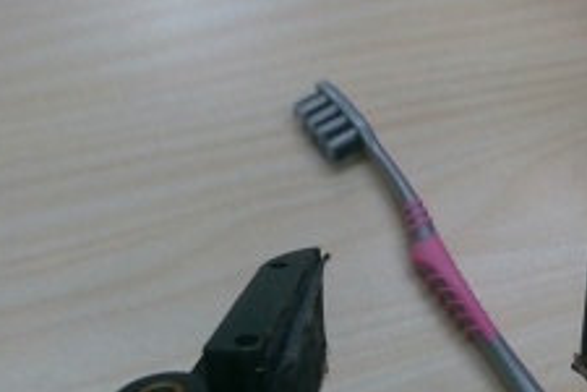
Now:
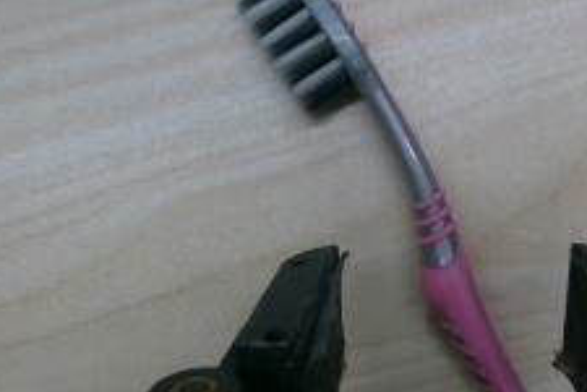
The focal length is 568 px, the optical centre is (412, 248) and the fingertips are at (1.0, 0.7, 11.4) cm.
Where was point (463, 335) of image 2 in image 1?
[442, 286]
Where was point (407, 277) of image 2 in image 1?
[399, 261]
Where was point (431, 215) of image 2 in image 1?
[414, 212]
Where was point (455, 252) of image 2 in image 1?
[432, 233]
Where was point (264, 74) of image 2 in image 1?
[305, 148]
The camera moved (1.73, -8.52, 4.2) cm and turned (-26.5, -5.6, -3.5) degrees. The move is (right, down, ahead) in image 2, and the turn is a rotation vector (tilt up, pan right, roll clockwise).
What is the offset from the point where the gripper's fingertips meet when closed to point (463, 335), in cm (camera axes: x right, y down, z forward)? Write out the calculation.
In image 1: (442, 286)
Lens distortion: small
Without the rotation = (442, 286) rotated by (26.5, 5.6, 3.5) degrees = (510, 13)
Shift in y = 13 - 335 = -322 px
Pixels from centre = 13 - 248 = -235 px
Depth = (focal length * move down - pixels from centre * move ahead) / shift = (568 * (-8.52) - (-235) * 4.2) / (-322) = (-4839.36 - (-987)) / (-322) = -3852.36 / (-322) = 12.0 cm
Right of the camera = (x - centre x) * depth / focal length = (463 - 412) * 12.0 / 568 = 1.1 cm
Down from the camera = (y - centre y) * depth / focal length = (335 - 248) * 12.0 / 568 = 1.8 cm
From the fingertips = (right, down, depth) - fingertips = (1.1, 1.8, 12.0) - (1.0, 0.7, 11.4) = (0.1, 1.1, 0.6) cm
Between the fingers? maybe
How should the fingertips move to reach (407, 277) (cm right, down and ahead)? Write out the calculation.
In image 1: (399, 261)
Lens distortion: small
Without the rotation = (399, 261) rotated by (26.5, 5.6, 3.5) degrees = (465, -19)
Shift in y = -19 - 277 = -296 px
Pixels from centre = -19 - 248 = -267 px
Depth = (focal length * move down - pixels from centre * move ahead) / shift = (568 * (-8.52) - (-267) * 4.2) / (-296) = (-4839.36 - (-1121.4)) / (-296) = -3717.96 / (-296) = 12.6 cm
Right of the camera = (x - centre x) * depth / focal length = (407 - 412) * 12.6 / 568 = -0.1 cm
Down from the camera = (y - centre y) * depth / focal length = (277 - 248) * 12.6 / 568 = 0.6 cm
From the fingertips = (right, down, depth) - fingertips = (-0.1, 0.6, 12.6) - (1.0, 0.7, 11.4) = (-1.1, -0.1, 1.2) cm
Between the fingers? maybe
